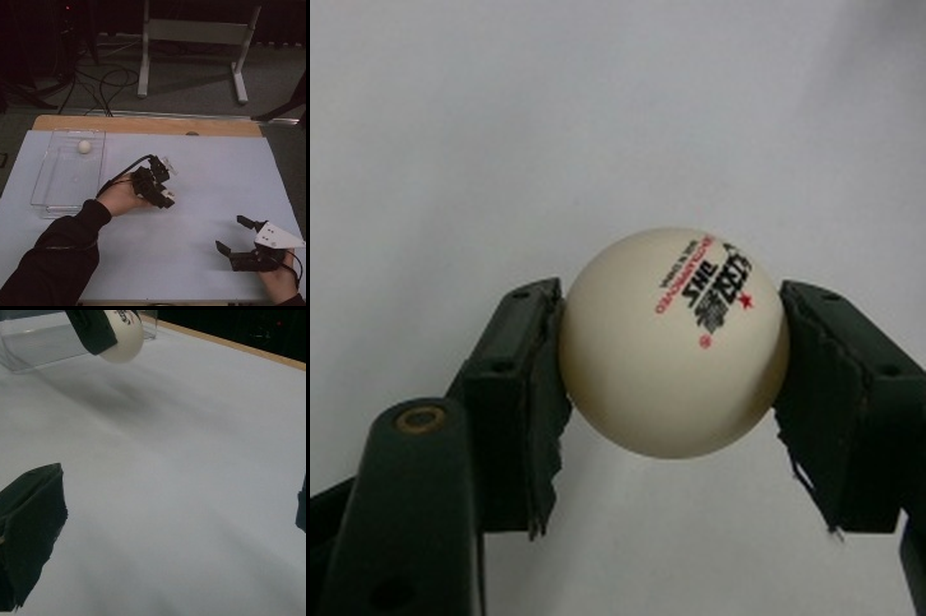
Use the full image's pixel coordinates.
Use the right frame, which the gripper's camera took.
How much farther from the viewer is the spot at pixel (785, 52) than the white ball near (673, 344)?
[a] 7.4 centimeters
[b] 4.0 centimeters
[c] 13.6 centimeters
[d] 2.2 centimeters
[c] 13.6 centimeters
In this picture, how far from the camera is the spot at pixel (919, 167)?
[a] 33.6 centimeters
[b] 55.2 centimeters
[c] 20.5 centimeters
[c] 20.5 centimeters
How far does the white ball near (673, 344) sit from the spot at pixel (919, 167)?
[a] 79.1 centimeters
[b] 37.3 centimeters
[c] 17.6 centimeters
[d] 167.7 centimeters
[c] 17.6 centimeters
If I'm looking through this camera, how far away is the spot at pixel (475, 111)?
[a] 19.3 centimeters
[b] 38.0 centimeters
[a] 19.3 centimeters
I'm trying to figure out if the spot at pixel (742, 229) or the spot at pixel (745, 344) is closer to the camera. Which?
[a] the spot at pixel (742, 229)
[b] the spot at pixel (745, 344)
[b] the spot at pixel (745, 344)
Let me know the depth of the spot at pixel (463, 260).
[a] 42.6 centimeters
[b] 27.7 centimeters
[c] 18.0 centimeters
[c] 18.0 centimeters
How far does the spot at pixel (780, 142) lie from the point of view of this shot?
[a] 20.2 centimeters
[b] 119.6 centimeters
[c] 36.5 centimeters
[d] 66.1 centimeters
[a] 20.2 centimeters
